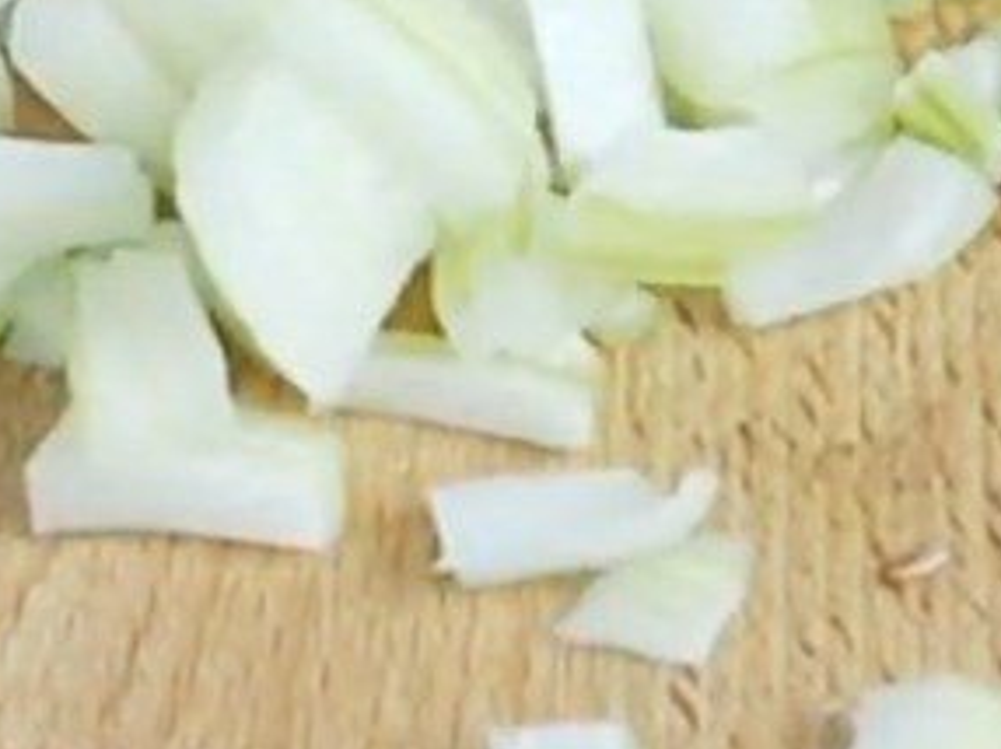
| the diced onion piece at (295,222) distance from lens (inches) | 15 |
